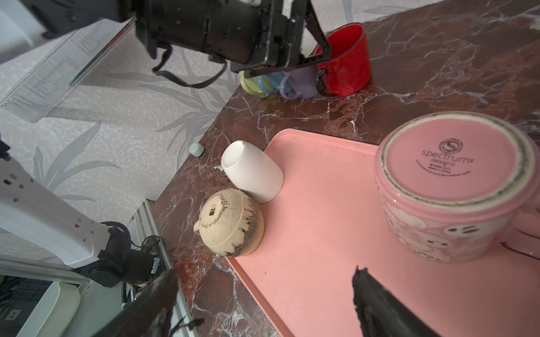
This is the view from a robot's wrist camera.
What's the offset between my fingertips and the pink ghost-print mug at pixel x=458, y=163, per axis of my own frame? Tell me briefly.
Approximately 132 millimetres right, 34 millimetres up and 56 millimetres forward.

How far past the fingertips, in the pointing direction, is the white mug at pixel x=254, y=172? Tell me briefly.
About 217 millimetres.

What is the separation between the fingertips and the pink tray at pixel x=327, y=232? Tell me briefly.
199 millimetres away.

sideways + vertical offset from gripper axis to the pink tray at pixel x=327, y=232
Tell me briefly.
You'd move 89 millimetres right and 107 millimetres down.

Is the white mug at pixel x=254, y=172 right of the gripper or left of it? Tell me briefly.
I'm going with left.

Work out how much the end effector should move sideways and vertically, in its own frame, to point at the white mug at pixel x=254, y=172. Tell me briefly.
It's 19 millimetres left and 57 millimetres down.

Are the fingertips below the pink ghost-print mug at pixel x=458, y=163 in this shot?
Yes.

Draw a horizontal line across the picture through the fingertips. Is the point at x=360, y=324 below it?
Yes.

